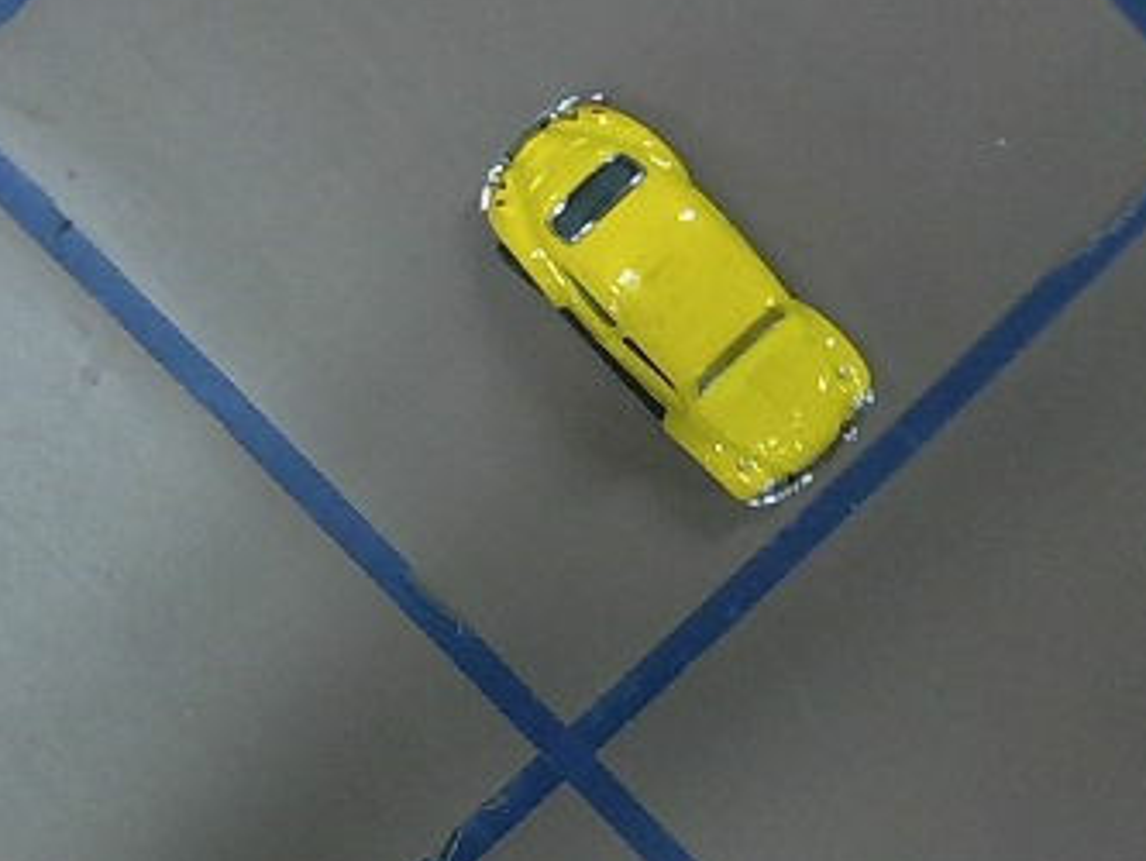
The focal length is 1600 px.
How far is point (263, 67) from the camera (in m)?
0.41
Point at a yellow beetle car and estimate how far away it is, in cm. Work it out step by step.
Position in the image: (758, 387)
Endpoints: (525, 135), (827, 457)
Size in the image = sqrt((827 - 525)**2 + (457 - 135)**2) = 441 px
Actual size ~ 11.0 cm
Depth = focal length * actual size / size in the image = 1600 * 11.0 / 441 = 39.9 cm
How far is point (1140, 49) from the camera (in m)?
0.41
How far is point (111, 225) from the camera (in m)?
0.41
